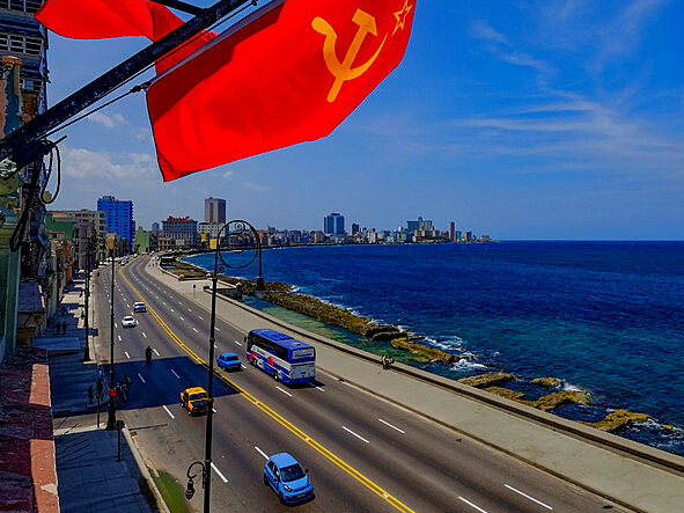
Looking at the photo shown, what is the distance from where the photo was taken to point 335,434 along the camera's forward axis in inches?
999

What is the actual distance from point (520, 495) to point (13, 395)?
16.7 metres

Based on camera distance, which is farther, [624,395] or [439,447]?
[624,395]

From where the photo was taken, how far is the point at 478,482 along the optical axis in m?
19.9

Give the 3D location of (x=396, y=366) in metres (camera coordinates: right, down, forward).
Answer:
(4.11, 7.71, 36.34)

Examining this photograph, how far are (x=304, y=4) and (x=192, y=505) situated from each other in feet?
60.8

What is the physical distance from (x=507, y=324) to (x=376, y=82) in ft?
204

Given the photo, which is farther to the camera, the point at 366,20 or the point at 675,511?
the point at 675,511

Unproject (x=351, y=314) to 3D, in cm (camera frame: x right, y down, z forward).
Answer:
(180, 784, 7155)

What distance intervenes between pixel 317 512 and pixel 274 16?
55.6ft

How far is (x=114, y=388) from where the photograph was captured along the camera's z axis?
29.2 m

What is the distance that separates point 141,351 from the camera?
4519cm

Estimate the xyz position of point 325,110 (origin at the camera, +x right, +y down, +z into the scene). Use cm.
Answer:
(-17, -198, 683)

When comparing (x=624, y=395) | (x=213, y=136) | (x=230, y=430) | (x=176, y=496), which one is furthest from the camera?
(x=624, y=395)

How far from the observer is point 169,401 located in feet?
105

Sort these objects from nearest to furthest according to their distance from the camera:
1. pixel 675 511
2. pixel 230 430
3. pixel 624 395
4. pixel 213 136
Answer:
pixel 213 136 < pixel 675 511 < pixel 230 430 < pixel 624 395

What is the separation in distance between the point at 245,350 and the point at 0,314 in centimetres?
2543

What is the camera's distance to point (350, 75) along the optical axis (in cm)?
684

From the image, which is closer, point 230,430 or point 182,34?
point 182,34

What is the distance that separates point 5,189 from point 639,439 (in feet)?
105

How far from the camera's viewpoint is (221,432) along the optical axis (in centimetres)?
2626

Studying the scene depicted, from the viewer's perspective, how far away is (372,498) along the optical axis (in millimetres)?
19158

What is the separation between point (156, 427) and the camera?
91.0ft
